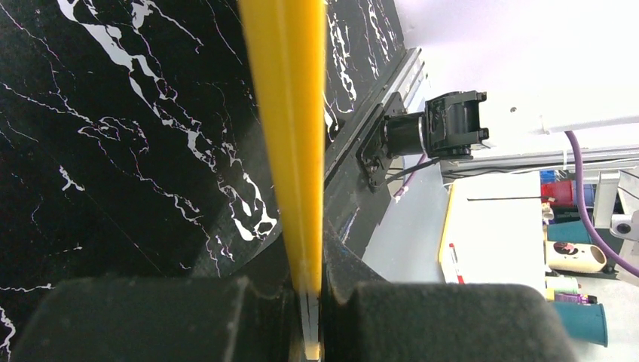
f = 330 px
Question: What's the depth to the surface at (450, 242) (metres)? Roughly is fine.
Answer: Maybe 0.79 metres.

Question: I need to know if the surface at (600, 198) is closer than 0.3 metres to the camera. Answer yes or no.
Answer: no

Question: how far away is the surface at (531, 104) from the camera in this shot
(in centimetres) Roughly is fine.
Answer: It's 37 centimetres away.

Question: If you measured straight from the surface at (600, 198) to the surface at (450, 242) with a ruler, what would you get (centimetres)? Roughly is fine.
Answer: Somewhere around 33 centimetres.

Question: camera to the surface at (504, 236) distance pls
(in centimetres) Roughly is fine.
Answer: The surface at (504, 236) sits about 282 centimetres away.

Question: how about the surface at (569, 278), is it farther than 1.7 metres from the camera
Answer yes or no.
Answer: yes

